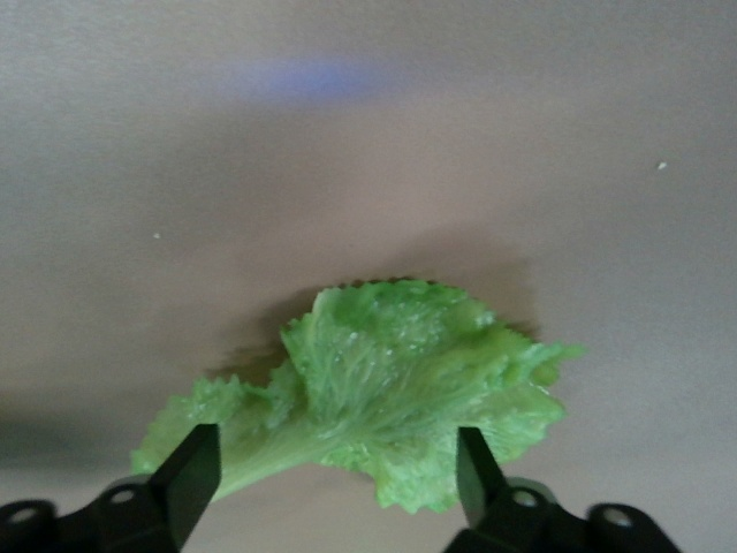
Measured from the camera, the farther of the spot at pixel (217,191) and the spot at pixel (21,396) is the spot at pixel (21,396).
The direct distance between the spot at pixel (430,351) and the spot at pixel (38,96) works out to 0.138 meters.
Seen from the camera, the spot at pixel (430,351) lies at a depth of 0.157 meters.
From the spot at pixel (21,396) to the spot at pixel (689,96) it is 0.253 meters.
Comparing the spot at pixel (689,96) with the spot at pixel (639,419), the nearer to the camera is the spot at pixel (689,96).
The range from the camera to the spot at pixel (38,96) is 0.117 meters.
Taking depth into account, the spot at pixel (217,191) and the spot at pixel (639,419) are 0.200 meters apart.
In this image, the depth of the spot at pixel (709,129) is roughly 0.129 meters.
